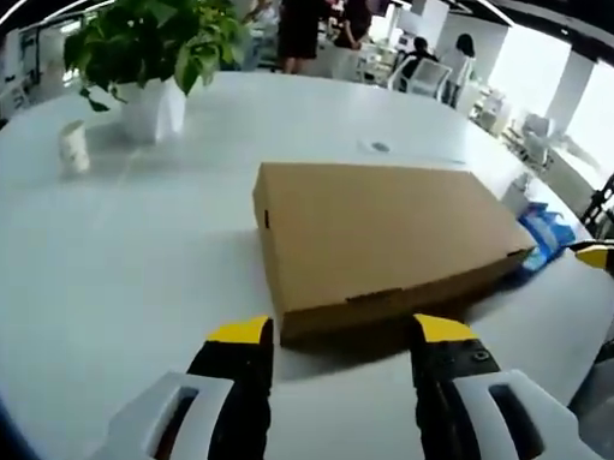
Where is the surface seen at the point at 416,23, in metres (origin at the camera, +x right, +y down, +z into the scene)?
(1.484, -3.004, 2.539)

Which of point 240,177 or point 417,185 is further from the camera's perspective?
point 240,177

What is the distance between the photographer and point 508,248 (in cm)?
20.5

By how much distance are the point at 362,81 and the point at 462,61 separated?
1467 millimetres

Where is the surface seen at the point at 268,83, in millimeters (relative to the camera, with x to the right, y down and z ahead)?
(-144, -481, 744)

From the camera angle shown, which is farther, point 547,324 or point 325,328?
point 547,324

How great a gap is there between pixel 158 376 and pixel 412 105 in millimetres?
1061

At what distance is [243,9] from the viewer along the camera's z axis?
67.95 inches

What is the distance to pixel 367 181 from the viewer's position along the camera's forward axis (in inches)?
9.56

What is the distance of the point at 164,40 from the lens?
0.259 metres

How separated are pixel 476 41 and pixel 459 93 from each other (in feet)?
9.154

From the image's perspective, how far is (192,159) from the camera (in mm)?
388

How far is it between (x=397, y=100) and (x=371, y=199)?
32.86 inches

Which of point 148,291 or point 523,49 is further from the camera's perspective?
point 523,49

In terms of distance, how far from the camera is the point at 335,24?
2206 mm

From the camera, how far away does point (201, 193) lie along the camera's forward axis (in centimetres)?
33.5

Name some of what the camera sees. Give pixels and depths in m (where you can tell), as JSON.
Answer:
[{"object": "closed brown cardboard shoe box", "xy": [385, 238], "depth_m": 0.197}, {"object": "potted plant", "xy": [154, 53], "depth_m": 0.269}, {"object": "paper cup", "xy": [72, 147]}, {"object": "white table", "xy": [95, 270]}]

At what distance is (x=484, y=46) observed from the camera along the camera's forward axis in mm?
3364
